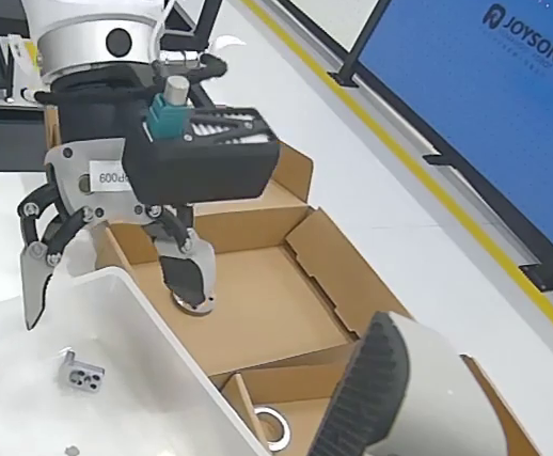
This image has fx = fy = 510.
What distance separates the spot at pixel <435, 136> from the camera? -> 233.2 centimeters
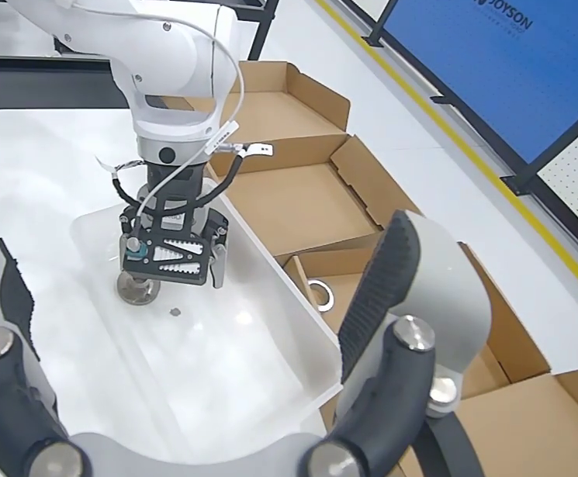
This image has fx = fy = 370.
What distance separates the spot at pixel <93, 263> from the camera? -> 43.7 centimeters
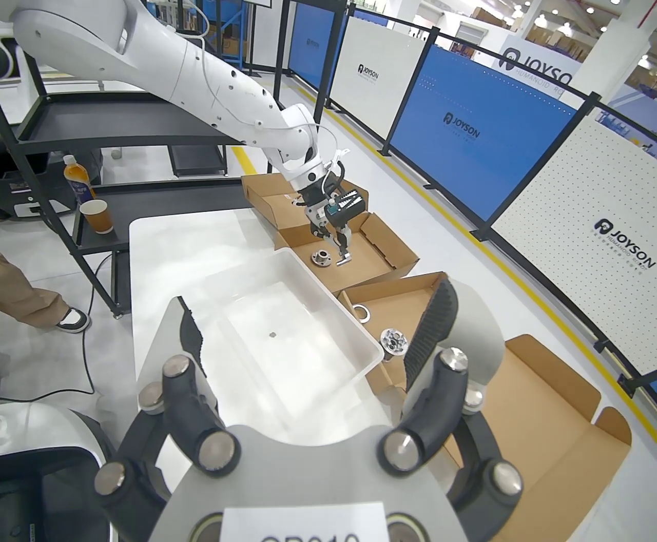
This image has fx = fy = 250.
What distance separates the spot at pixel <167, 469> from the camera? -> 31.9 centimeters
